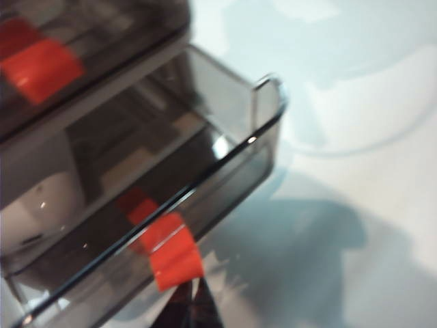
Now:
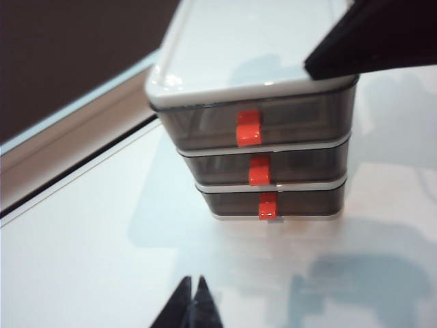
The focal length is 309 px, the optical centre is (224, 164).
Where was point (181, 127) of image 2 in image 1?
out of view
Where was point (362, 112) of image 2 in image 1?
[242, 35]
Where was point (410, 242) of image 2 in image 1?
[274, 191]
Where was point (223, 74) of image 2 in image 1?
out of view
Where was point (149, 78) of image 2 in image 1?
out of view
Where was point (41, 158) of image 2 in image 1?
out of view
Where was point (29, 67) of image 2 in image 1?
out of view
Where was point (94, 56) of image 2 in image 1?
out of view
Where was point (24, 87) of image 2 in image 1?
out of view
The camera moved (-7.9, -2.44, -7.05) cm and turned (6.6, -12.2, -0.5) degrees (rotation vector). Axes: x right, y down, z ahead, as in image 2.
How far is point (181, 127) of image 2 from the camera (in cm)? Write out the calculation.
In image 1: out of view, so can't triangulate
Depth: about 21.0 cm
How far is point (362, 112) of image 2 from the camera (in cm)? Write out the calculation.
In image 1: (242, 35)
Lens distortion: small
Without the rotation = (242, 35) rotated by (-6.6, 12.2, 0.5) degrees = (309, 72)
Disparity in x = 309 - 362 = -53 px
Pixels from centre = 309 - 224 = 85 px
Depth = (focal length * move right - pixels from centre * move ahead) / disparity = (309 * (-7.9) - 85 * (-7.05)) / (-53) = (-2441.1 - (-599.25)) / (-53) = -1841.85 / (-53) = 34.8 cm
